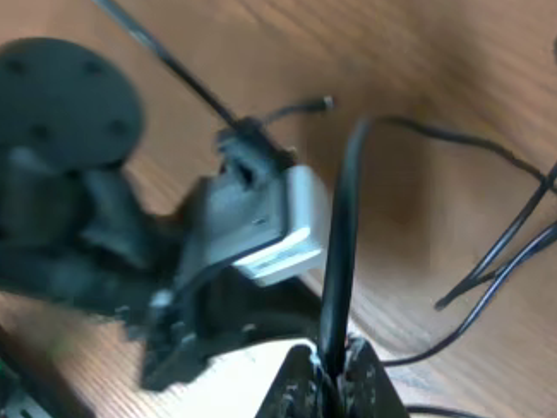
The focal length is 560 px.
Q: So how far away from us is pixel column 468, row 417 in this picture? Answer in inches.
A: 15.8 inches
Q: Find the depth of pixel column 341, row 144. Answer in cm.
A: 46.5 centimetres
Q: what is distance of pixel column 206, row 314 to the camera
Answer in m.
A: 0.270 metres
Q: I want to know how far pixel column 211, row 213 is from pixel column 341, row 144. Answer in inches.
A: 8.6 inches
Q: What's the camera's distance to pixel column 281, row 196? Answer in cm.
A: 24.7 centimetres
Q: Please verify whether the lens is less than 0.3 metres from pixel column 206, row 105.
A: No
